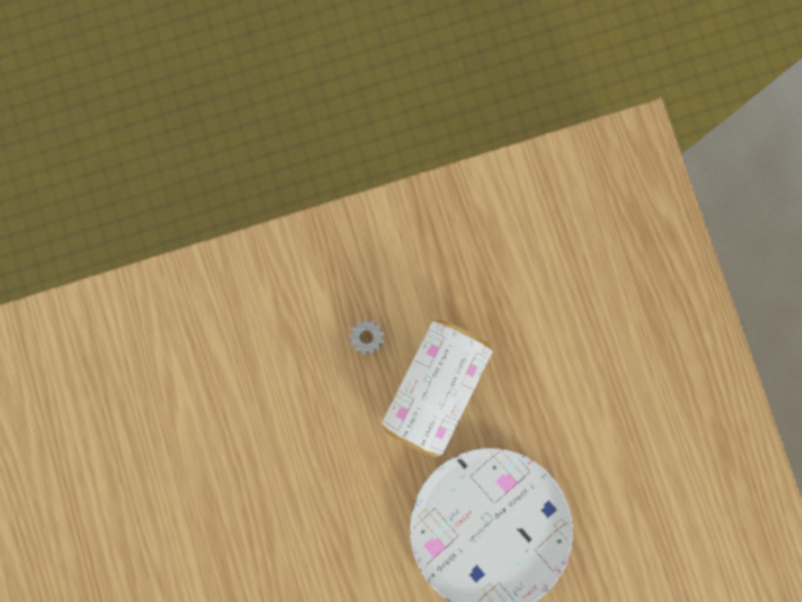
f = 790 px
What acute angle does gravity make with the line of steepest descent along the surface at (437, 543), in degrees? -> About 90 degrees.
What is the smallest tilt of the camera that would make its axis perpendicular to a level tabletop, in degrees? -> About 5 degrees.
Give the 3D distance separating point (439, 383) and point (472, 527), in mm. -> About 162 mm.
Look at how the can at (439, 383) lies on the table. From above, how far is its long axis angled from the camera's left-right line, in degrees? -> About 63 degrees.
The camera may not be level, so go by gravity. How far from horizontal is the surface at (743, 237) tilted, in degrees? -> About 90 degrees.
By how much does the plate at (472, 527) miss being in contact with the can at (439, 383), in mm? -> About 12 mm.
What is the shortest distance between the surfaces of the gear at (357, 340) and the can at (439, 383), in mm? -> About 38 mm.
